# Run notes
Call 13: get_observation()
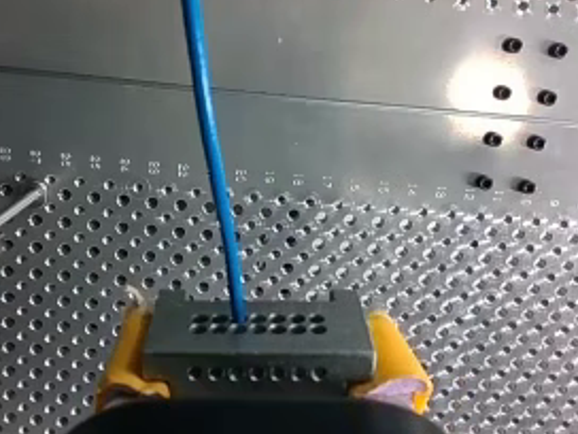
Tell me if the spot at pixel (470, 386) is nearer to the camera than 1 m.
yes
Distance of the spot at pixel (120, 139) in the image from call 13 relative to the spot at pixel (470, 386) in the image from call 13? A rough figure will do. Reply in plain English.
The direct distance between the spot at pixel (470, 386) in the image from call 13 and the spot at pixel (120, 139) in the image from call 13 works out to 0.32 m.
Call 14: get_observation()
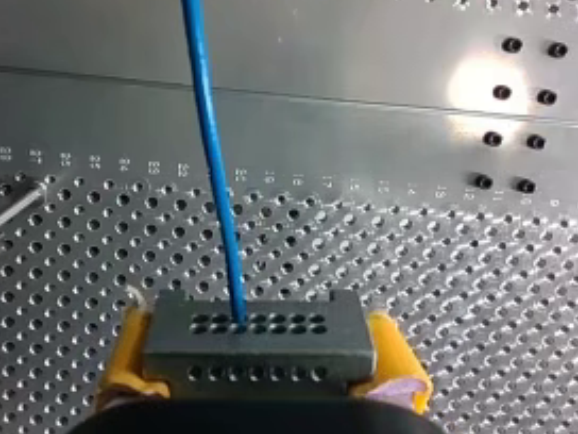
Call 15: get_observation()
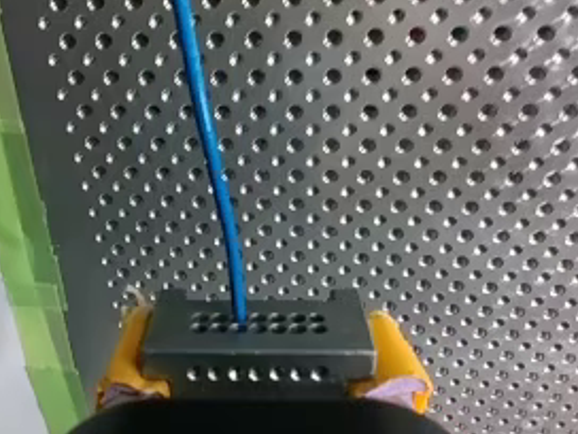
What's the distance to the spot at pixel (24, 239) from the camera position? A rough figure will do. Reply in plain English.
The z-distance from the camera to the spot at pixel (24, 239) is 0.42 m.
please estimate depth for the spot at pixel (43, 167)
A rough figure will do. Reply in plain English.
The spot at pixel (43, 167) sits 0.39 m from the camera.
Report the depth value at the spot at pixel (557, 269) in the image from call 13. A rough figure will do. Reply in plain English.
The spot at pixel (557, 269) in the image from call 13 lies at roughly 0.48 m from the camera.
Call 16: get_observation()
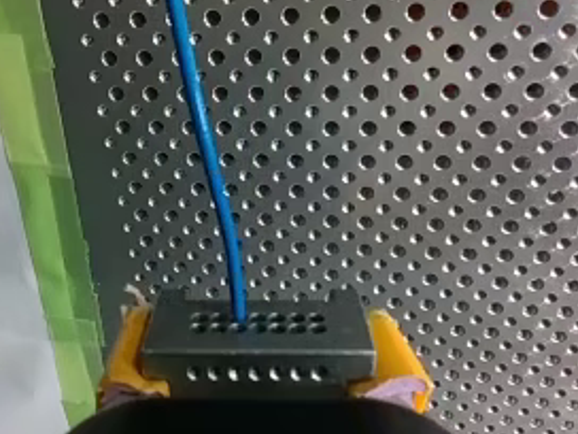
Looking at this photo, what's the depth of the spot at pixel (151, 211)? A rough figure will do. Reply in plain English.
The spot at pixel (151, 211) is at a depth of 0.40 m.
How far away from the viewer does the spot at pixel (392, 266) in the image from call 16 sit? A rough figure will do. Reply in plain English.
Seen from the camera, the spot at pixel (392, 266) in the image from call 16 lies at a depth of 0.40 m.
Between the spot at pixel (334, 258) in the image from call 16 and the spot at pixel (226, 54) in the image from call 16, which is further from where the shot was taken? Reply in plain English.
Between the spot at pixel (226, 54) in the image from call 16 and the spot at pixel (334, 258) in the image from call 16, the more distant from the lens is the spot at pixel (334, 258) in the image from call 16.
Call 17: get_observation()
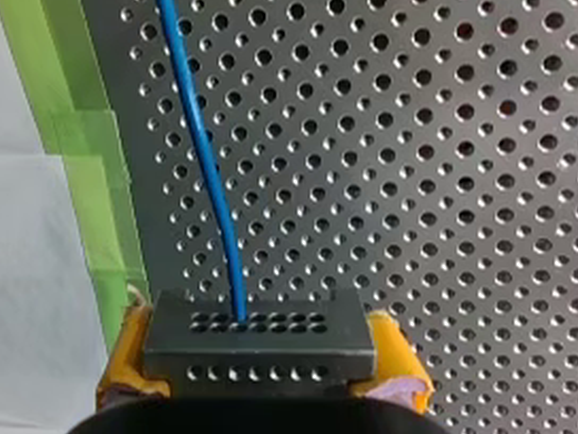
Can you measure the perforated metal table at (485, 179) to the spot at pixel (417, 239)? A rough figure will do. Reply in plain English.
As the crow flies, the perforated metal table at (485, 179) to the spot at pixel (417, 239) is 0.05 m.
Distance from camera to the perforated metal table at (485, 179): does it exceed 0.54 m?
no
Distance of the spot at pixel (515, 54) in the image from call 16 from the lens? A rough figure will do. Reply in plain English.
The spot at pixel (515, 54) in the image from call 16 is at a depth of 0.32 m.
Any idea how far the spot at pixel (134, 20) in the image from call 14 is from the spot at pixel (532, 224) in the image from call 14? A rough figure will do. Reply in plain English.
The distance separating the spot at pixel (134, 20) in the image from call 14 and the spot at pixel (532, 224) in the image from call 14 is roughly 0.30 m.
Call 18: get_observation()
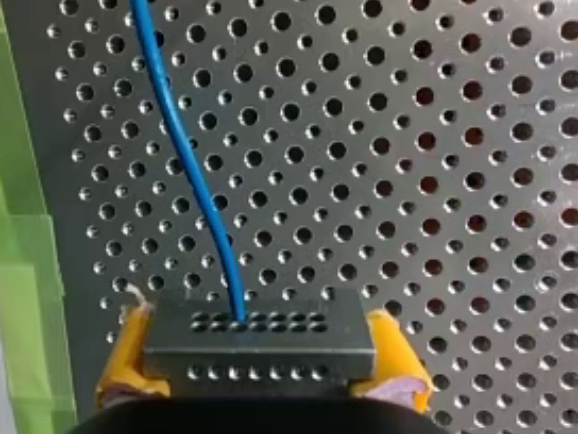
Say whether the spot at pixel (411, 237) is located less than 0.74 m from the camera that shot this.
yes
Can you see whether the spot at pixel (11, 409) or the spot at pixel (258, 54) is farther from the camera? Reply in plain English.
Between the spot at pixel (11, 409) and the spot at pixel (258, 54), the one lying at greater depth is the spot at pixel (11, 409).
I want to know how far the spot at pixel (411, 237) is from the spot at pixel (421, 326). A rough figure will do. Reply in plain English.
Taking depth into account, the spot at pixel (411, 237) and the spot at pixel (421, 326) are 0.05 m apart.
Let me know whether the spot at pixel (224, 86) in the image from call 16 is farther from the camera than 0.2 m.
yes
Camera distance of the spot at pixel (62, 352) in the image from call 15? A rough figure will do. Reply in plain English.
Along the camera's viewing axis, the spot at pixel (62, 352) in the image from call 15 is 0.49 m out.
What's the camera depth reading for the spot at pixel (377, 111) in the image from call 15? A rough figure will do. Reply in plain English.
The z-distance from the camera to the spot at pixel (377, 111) in the image from call 15 is 0.35 m.
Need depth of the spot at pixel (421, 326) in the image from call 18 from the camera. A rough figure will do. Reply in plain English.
The estimated depth of the spot at pixel (421, 326) in the image from call 18 from the camera is 0.32 m.
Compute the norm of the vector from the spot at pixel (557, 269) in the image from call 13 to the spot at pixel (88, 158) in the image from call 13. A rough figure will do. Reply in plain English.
The real-world distance between the spot at pixel (557, 269) in the image from call 13 and the spot at pixel (88, 158) in the image from call 13 is approximately 0.34 m.
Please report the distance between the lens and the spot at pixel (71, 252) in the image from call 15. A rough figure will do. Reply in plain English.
Along the camera's viewing axis, the spot at pixel (71, 252) in the image from call 15 is 0.43 m out.
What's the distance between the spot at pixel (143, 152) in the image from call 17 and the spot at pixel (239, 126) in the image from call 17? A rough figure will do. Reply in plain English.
The distance from the spot at pixel (143, 152) in the image from call 17 to the spot at pixel (239, 126) in the image from call 17 is 0.06 m.
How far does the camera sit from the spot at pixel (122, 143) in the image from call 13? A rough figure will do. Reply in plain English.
Measured from the camera, the spot at pixel (122, 143) in the image from call 13 is 0.43 m away.
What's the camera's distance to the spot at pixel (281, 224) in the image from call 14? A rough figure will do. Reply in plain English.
From the look of it, the spot at pixel (281, 224) in the image from call 14 is 0.45 m from the camera.
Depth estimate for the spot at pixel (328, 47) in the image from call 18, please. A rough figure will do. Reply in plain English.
Looking through the camera, the spot at pixel (328, 47) in the image from call 18 is about 0.29 m away.
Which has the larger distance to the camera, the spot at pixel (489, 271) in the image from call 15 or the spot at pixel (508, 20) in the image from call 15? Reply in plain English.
Between the spot at pixel (489, 271) in the image from call 15 and the spot at pixel (508, 20) in the image from call 15, the one lying at greater depth is the spot at pixel (489, 271) in the image from call 15.
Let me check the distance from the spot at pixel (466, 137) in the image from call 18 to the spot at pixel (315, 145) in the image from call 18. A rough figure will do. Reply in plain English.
Going straight from the spot at pixel (466, 137) in the image from call 18 to the spot at pixel (315, 145) in the image from call 18 covers 0.07 m.
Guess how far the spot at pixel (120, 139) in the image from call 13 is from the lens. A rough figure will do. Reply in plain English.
Looking through the camera, the spot at pixel (120, 139) in the image from call 13 is about 0.43 m away.
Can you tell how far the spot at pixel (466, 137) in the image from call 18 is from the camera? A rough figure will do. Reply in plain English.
The distance from the camera to the spot at pixel (466, 137) in the image from call 18 is 0.30 m.
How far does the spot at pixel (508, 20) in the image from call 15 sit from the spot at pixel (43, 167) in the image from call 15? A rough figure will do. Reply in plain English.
The spot at pixel (43, 167) in the image from call 15 and the spot at pixel (508, 20) in the image from call 15 are 0.27 m apart.
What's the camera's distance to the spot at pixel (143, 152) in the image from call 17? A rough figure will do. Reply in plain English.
Looking through the camera, the spot at pixel (143, 152) in the image from call 17 is about 0.38 m away.
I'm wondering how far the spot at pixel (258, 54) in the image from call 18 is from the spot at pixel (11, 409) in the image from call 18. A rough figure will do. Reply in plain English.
Measured in 3D, the distance from the spot at pixel (11, 409) in the image from call 18 to the spot at pixel (258, 54) in the image from call 18 is 0.25 m.
